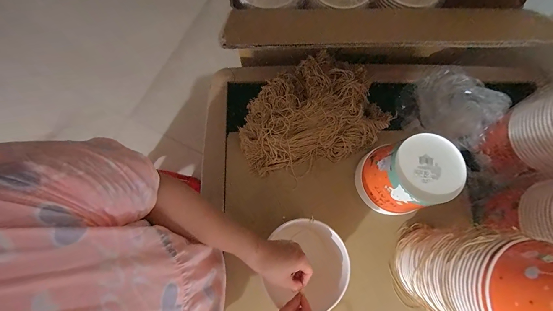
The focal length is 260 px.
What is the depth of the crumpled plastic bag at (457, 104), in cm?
61.0
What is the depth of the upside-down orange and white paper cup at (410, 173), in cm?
54.0
